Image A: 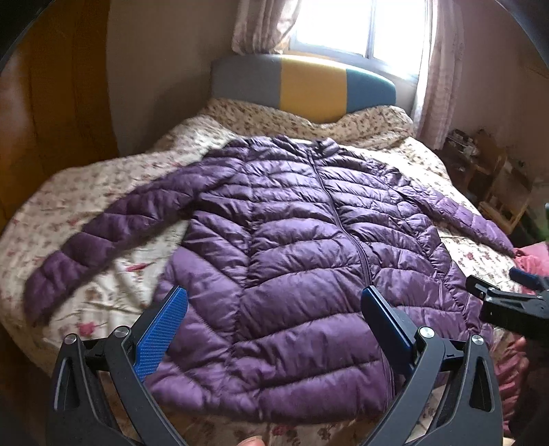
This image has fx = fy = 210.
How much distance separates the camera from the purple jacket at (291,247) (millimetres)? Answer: 247 millimeters
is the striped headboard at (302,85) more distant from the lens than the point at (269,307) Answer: yep
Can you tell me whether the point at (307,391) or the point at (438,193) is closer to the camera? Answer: the point at (307,391)
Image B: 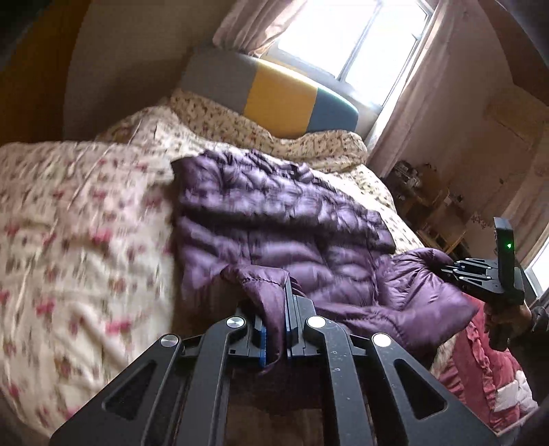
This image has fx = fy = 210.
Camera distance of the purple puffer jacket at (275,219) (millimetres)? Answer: 317 millimeters
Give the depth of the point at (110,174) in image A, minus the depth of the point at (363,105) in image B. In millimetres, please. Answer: -930 millimeters
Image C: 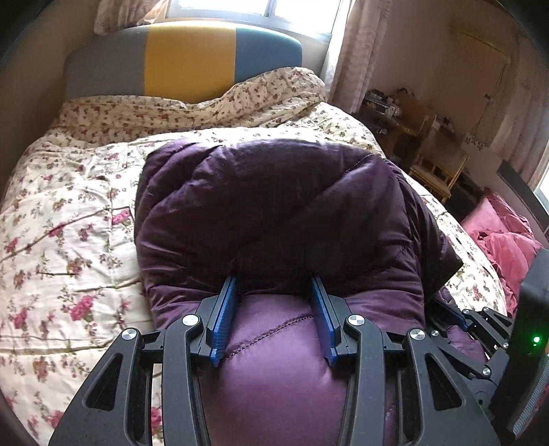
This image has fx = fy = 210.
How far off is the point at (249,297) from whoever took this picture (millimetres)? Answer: 116 millimeters
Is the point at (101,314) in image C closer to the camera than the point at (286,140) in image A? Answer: yep
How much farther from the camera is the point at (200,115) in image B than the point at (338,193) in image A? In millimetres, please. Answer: 459 millimeters
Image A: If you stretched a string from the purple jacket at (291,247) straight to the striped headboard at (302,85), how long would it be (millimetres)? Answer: 1034 millimeters
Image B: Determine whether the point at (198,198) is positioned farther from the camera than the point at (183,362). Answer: yep
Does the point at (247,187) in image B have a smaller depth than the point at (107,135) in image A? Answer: yep
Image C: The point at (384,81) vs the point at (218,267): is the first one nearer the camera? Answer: nope
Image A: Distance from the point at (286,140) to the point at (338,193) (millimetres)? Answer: 220 millimeters
